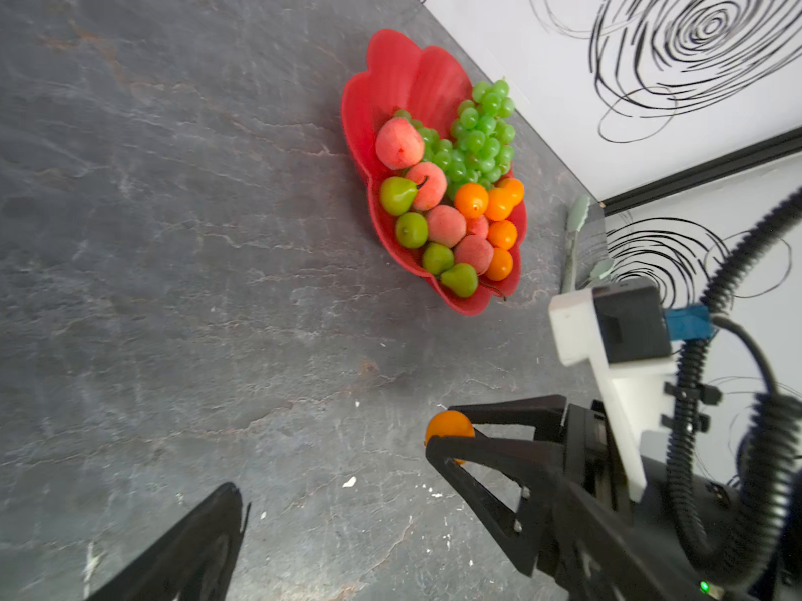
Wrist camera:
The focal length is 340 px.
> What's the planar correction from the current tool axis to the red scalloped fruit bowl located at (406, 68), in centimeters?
right: 0.7 cm, then up: 13.1 cm
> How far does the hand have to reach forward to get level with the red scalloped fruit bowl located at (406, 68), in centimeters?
31.7 cm
